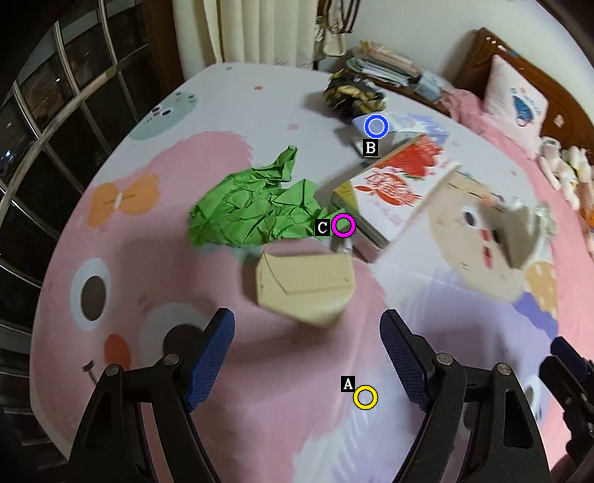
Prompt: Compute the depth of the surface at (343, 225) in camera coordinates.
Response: about 141 mm

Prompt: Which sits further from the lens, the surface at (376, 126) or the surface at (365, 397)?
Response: the surface at (376, 126)

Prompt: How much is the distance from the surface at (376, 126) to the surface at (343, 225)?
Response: about 120 mm

